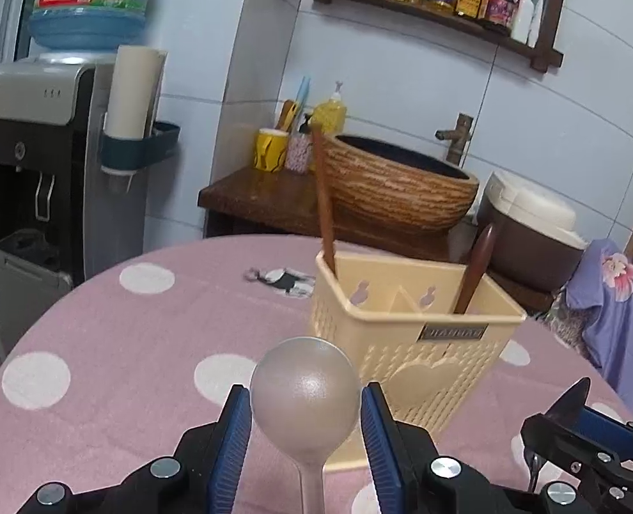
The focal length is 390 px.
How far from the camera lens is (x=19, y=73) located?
51.0 centimetres

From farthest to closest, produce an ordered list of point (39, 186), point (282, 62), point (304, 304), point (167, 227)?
point (282, 62)
point (167, 227)
point (39, 186)
point (304, 304)

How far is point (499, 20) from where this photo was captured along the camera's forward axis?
820 millimetres

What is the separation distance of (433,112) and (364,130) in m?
0.214

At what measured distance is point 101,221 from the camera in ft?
2.386

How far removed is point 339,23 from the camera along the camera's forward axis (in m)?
1.013

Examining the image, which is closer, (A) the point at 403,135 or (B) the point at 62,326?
(B) the point at 62,326

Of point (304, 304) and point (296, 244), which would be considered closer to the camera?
point (304, 304)

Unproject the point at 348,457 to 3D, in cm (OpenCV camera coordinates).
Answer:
(2.6, 15.4, 27.4)

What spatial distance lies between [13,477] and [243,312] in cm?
30.2

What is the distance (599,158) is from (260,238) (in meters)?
1.108

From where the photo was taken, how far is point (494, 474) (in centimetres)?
29.2

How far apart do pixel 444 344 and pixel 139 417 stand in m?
0.239

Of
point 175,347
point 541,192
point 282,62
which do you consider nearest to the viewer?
point 175,347

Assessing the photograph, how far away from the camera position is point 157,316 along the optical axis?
1.286 ft

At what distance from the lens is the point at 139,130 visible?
0.619 meters

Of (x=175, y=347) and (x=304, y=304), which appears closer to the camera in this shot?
(x=175, y=347)

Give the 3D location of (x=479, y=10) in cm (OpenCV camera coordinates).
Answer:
(44.0, -68.1, 84.6)

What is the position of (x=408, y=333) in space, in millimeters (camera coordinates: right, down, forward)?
(52, 43, 214)

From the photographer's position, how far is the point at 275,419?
0.379 feet

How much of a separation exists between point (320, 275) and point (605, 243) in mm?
886

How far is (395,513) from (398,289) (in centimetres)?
22.3

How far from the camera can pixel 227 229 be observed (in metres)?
0.890
